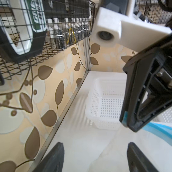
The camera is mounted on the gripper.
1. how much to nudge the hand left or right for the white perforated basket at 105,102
Should be 5.3 cm right.
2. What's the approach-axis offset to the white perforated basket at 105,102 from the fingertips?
39.5 cm in the pointing direction.
